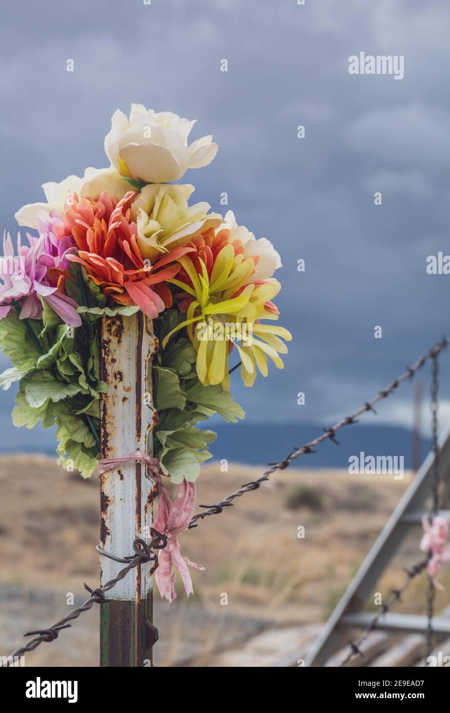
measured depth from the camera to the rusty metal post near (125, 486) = 795 mm
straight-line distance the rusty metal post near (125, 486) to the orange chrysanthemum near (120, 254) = 182 mm
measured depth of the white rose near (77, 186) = 819 mm
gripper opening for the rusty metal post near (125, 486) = 40 mm
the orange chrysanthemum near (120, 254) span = 110 mm
